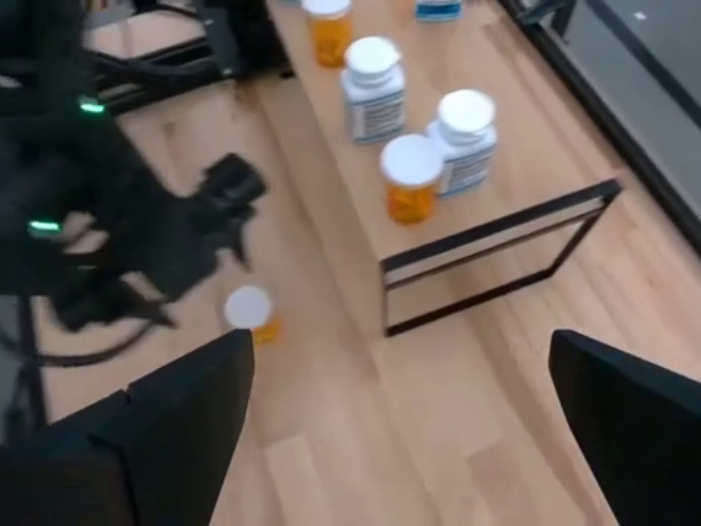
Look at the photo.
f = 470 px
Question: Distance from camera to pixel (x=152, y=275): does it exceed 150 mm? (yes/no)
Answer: Yes

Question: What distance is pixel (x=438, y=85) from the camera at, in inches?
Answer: It's roughly 18.1 in from the lens.

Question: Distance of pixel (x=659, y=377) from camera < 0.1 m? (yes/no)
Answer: Yes

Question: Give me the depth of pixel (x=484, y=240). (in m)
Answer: Its depth is about 0.361 m.

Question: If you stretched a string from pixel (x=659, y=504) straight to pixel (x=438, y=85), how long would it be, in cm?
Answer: 44.3 cm

